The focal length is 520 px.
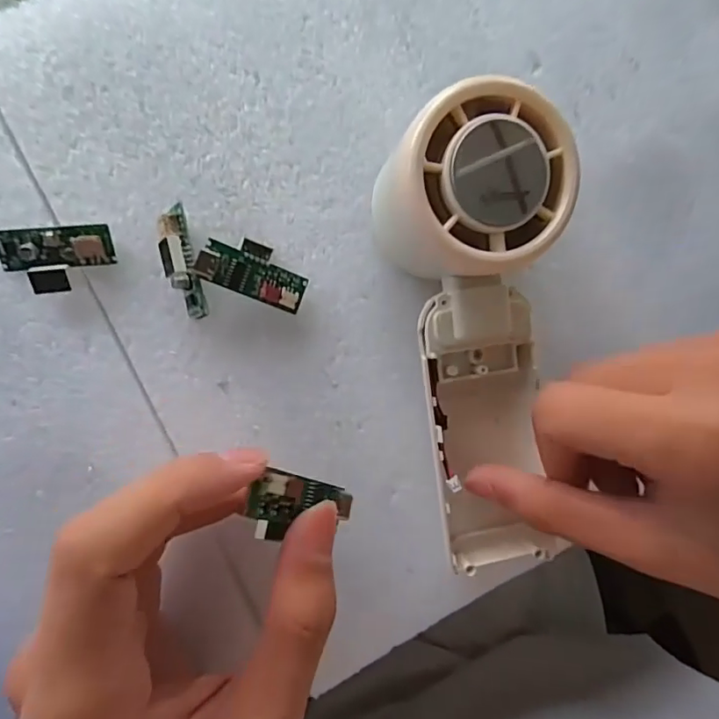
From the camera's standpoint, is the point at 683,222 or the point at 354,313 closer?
the point at 354,313

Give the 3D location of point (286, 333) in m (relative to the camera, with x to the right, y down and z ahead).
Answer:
(-0.028, -0.010, 0.199)

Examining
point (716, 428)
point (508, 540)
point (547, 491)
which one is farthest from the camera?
point (508, 540)

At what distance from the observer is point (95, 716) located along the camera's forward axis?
0.373 ft

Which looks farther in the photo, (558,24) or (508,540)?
(558,24)

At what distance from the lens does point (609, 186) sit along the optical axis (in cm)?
22.2

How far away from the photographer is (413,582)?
0.202 metres

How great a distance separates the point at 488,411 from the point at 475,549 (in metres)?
0.054

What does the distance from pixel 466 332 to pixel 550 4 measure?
0.155 metres

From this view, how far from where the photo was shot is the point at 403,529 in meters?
0.202

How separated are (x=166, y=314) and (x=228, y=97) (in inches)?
3.36

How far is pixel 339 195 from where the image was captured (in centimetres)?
20.4

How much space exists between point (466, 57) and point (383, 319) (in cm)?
11.3

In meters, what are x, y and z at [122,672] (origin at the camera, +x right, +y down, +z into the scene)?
(-0.055, 0.072, 0.117)

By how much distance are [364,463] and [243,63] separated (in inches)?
6.25

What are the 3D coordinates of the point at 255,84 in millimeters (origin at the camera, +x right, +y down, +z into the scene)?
(-39, -104, 202)

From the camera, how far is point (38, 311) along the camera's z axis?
0.613ft

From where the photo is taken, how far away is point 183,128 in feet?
0.649

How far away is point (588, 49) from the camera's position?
22.8 cm

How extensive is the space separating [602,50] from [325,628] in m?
0.253

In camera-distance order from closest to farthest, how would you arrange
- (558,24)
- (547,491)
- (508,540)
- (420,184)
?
(420,184)
(547,491)
(508,540)
(558,24)

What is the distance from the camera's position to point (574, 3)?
0.747ft
